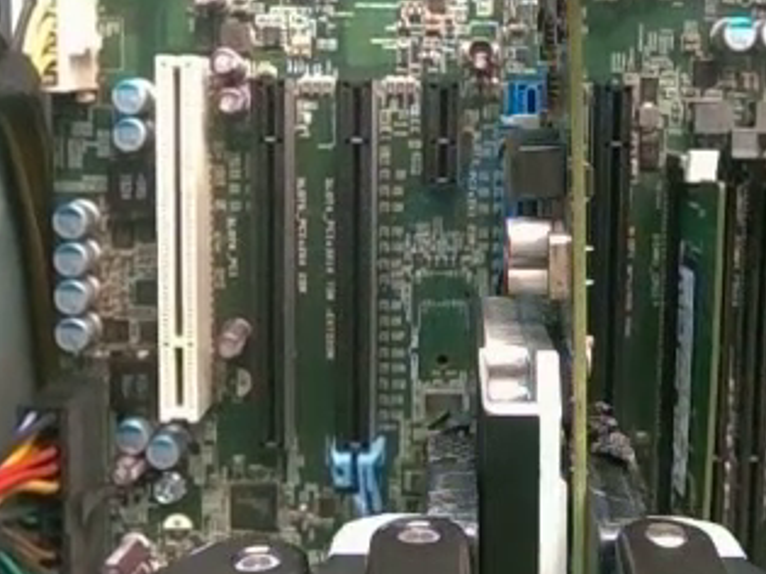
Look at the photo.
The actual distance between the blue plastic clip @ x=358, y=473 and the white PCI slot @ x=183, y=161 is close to 8.5 cm.
